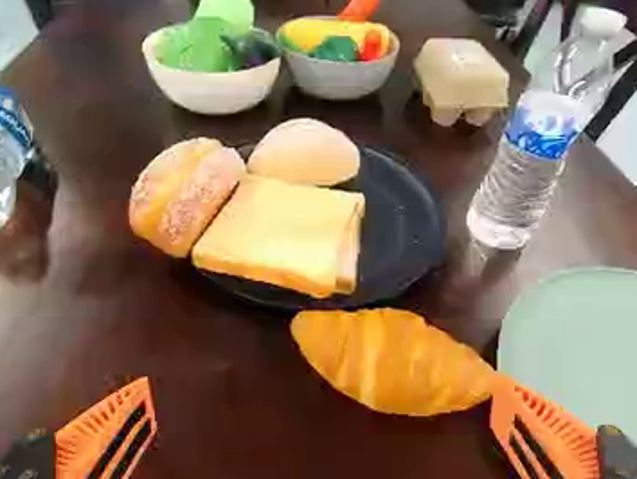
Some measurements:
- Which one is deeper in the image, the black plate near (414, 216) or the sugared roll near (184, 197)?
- the black plate
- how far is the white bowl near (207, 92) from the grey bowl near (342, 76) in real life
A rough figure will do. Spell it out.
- one hundred sixty-five millimetres
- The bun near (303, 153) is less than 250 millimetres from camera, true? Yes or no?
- no
